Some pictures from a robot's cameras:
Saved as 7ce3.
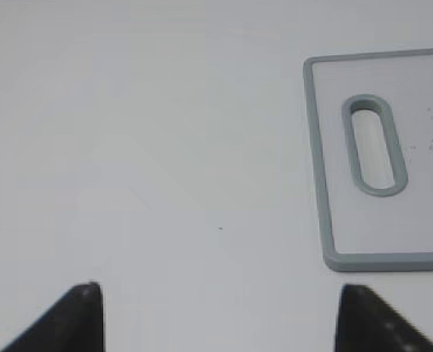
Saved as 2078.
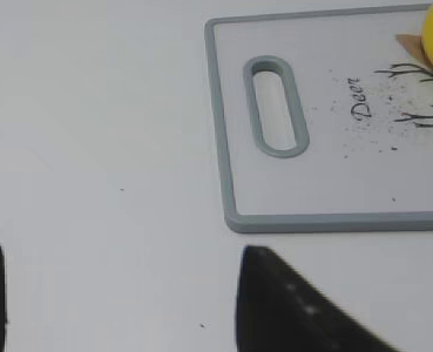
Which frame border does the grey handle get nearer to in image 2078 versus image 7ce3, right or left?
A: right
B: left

B: left

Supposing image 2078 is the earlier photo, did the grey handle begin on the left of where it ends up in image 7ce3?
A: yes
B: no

A: yes

